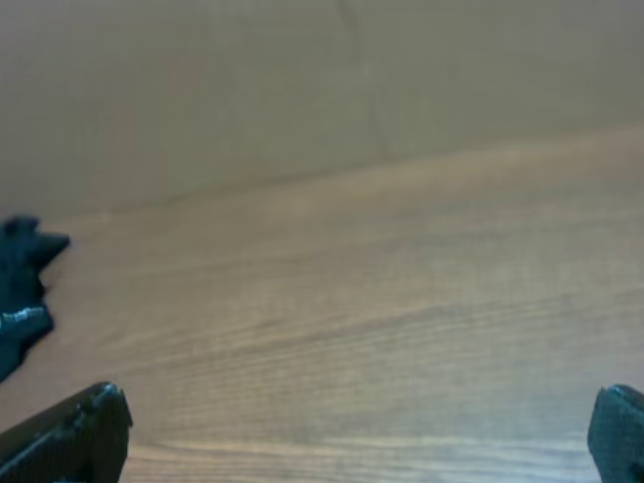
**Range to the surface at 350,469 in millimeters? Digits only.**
348

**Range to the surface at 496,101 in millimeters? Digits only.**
553

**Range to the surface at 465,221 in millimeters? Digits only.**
502

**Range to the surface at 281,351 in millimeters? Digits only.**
453

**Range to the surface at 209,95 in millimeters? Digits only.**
611

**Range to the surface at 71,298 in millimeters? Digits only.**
633

